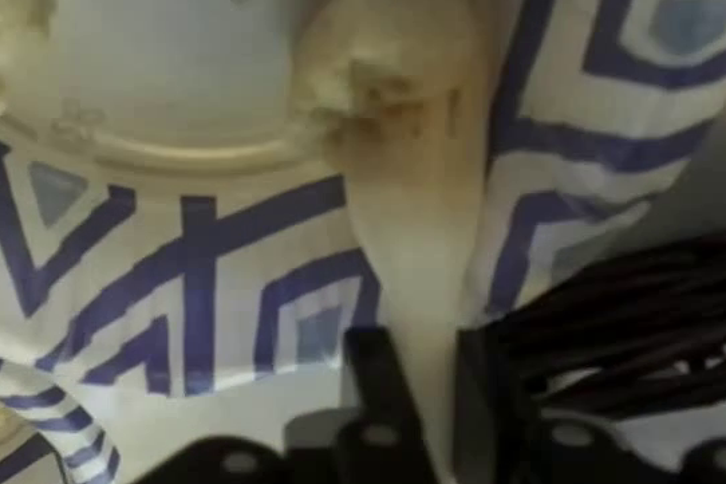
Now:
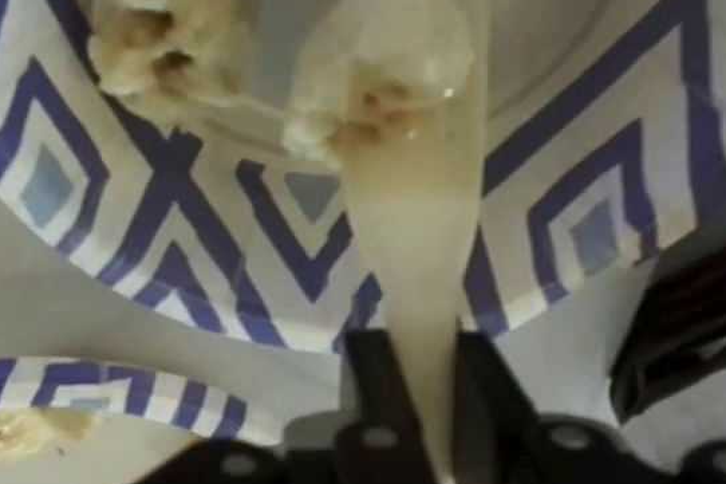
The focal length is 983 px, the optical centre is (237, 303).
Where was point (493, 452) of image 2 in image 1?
on the gripper
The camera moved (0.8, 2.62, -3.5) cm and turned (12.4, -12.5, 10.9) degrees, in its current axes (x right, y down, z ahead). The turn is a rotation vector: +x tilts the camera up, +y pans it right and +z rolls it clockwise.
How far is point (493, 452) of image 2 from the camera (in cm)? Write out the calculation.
In image 1: it moves with the camera, so can't triangulate
Depth: about 13.8 cm
